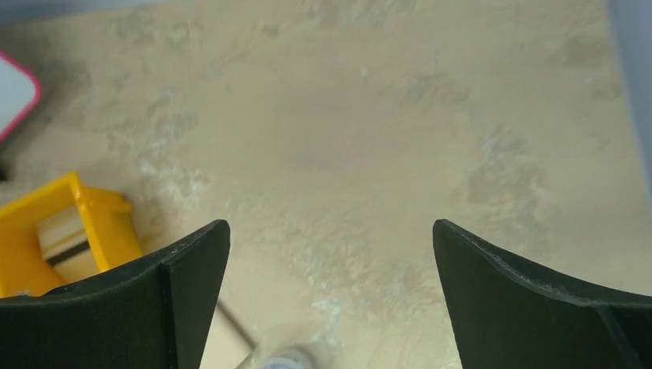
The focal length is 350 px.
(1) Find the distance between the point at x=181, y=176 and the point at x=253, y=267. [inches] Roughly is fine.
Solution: 6
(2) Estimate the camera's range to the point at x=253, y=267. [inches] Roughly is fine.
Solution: 16
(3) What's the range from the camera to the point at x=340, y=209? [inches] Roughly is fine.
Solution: 16
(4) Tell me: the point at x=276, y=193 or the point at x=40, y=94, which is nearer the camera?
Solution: point at x=276, y=193
